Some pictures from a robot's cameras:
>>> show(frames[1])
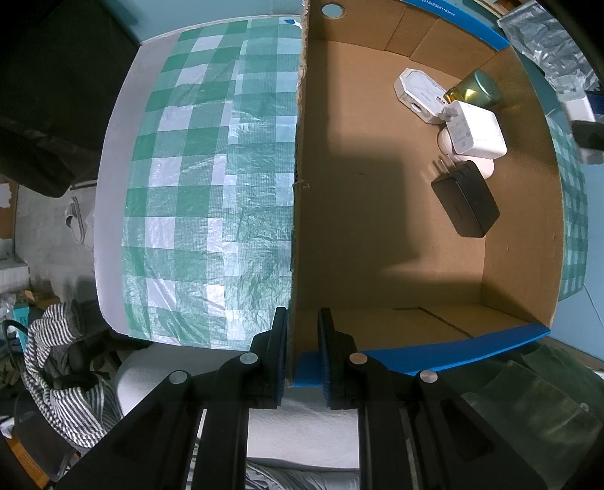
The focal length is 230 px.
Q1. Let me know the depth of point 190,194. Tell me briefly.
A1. 18.7 centimetres.

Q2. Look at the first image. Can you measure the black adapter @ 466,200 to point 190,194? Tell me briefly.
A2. Estimated: 24.4 centimetres.

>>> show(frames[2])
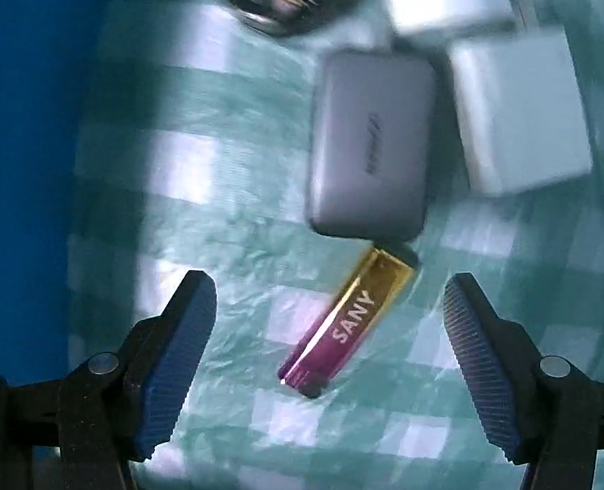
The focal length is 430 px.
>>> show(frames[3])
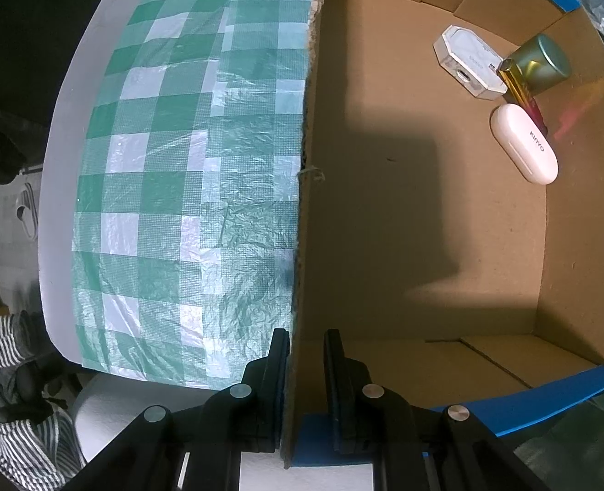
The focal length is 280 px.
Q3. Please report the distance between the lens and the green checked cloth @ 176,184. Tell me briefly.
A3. Its depth is about 17.0 centimetres.

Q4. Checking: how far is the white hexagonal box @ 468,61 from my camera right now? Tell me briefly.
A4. Looks like 15.2 centimetres.

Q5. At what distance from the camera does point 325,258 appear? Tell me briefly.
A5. Around 17.5 centimetres.

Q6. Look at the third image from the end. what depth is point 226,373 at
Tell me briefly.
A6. About 6.8 centimetres.

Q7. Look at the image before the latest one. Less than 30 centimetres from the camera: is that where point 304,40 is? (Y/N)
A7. Y.

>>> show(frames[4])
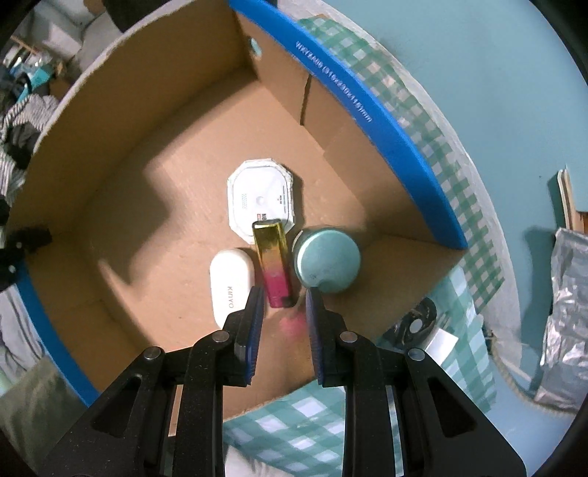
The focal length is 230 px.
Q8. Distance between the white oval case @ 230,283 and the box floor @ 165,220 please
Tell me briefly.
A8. About 8.9 centimetres, straight-line.

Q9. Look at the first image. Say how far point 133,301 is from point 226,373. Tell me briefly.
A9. Around 19.4 centimetres, point to point.

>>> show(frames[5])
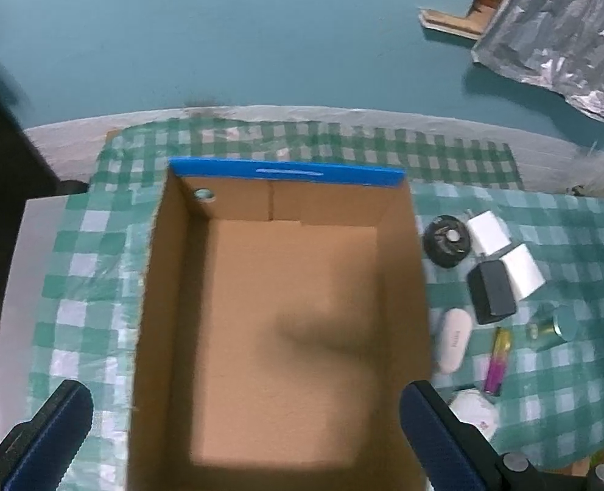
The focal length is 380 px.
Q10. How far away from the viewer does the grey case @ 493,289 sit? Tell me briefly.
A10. Estimated at 38.2 centimetres.

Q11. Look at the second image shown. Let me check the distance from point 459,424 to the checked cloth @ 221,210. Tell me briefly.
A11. My estimate is 16.1 centimetres.

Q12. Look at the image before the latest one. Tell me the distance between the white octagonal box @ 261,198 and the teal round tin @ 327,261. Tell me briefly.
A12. It's about 7.2 centimetres.

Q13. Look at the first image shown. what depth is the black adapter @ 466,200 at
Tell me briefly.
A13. About 15.8 centimetres from the camera.

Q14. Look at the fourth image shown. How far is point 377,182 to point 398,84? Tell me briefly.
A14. That's roughly 59.6 centimetres.

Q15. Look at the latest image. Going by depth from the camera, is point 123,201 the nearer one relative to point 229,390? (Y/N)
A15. N.

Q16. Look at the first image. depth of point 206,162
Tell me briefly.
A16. I'd estimate 18.5 centimetres.

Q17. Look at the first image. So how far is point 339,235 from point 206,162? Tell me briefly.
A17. I get 13.6 centimetres.

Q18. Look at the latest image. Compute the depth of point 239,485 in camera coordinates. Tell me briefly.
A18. Close to 30.1 centimetres.

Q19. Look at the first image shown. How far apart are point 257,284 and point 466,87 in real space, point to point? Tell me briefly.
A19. It's about 28.9 centimetres.

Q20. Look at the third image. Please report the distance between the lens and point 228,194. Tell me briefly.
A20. About 17.1 centimetres from the camera.

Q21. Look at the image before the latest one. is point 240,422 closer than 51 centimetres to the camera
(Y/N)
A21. Y.

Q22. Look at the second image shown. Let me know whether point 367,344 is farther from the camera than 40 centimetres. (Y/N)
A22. N.

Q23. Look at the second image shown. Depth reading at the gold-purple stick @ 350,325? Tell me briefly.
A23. 18.4 centimetres from the camera.

